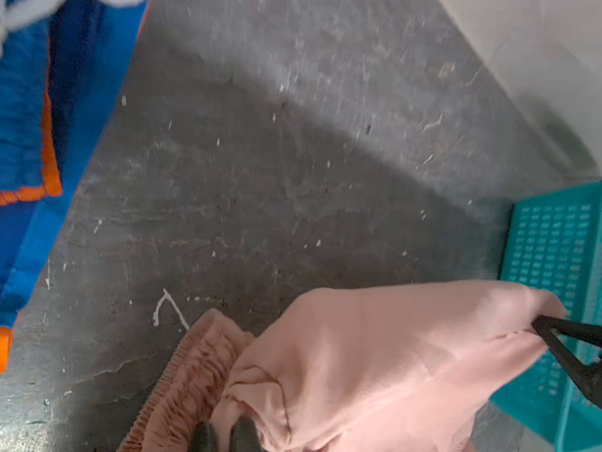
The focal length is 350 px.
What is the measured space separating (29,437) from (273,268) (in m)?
0.207

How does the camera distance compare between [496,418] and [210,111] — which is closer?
[210,111]

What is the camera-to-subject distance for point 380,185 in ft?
1.315

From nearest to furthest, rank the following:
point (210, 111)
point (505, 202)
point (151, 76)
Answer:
point (151, 76) < point (210, 111) < point (505, 202)

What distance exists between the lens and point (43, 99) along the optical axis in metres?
0.136

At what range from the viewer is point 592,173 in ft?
2.561

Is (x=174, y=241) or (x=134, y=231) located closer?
(x=134, y=231)

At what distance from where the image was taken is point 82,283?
199 millimetres

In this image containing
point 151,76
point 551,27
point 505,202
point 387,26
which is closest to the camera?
point 151,76

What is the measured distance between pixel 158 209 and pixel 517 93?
55.8cm

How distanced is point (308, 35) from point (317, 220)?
149 millimetres

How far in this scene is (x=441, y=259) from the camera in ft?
1.616

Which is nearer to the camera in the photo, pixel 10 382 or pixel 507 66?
pixel 10 382

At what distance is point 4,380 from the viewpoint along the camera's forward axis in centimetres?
17.1

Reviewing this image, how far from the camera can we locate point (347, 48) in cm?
35.5

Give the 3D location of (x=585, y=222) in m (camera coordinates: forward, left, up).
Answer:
(0.530, -0.342, 0.001)

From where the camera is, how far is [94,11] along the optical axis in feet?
0.512

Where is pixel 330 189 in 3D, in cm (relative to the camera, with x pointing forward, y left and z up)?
(35.0, -2.4, 3.1)

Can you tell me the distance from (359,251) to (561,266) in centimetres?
30.9

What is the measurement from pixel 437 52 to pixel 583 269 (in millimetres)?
306

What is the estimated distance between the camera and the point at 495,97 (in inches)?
22.03

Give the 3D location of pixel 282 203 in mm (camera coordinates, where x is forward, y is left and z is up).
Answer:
(310, 19, 18)

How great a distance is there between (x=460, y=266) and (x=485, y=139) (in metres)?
0.163
